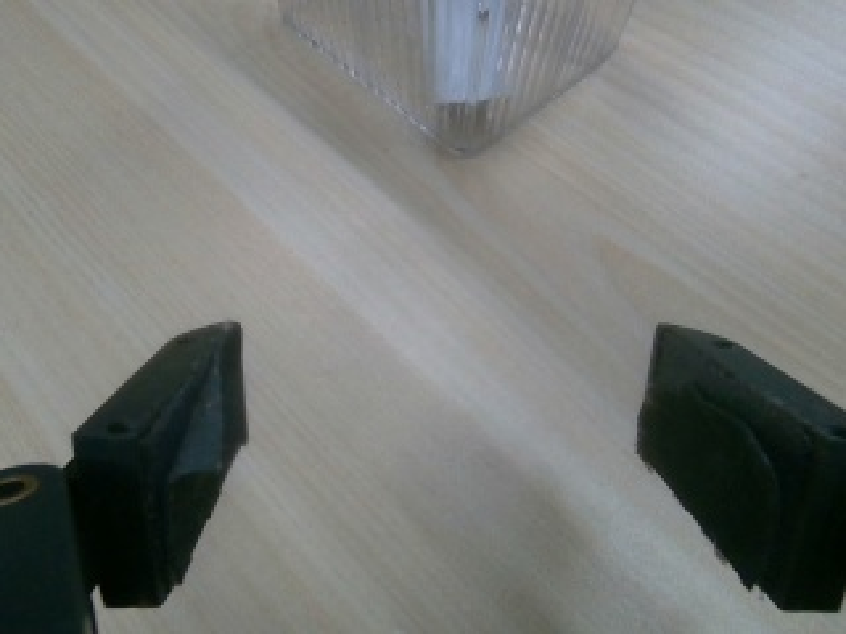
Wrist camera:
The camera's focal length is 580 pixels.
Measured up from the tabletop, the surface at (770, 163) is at 0.0 centimetres.
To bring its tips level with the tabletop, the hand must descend 3.8 centimetres.
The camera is 14.3 centimetres above the tabletop.
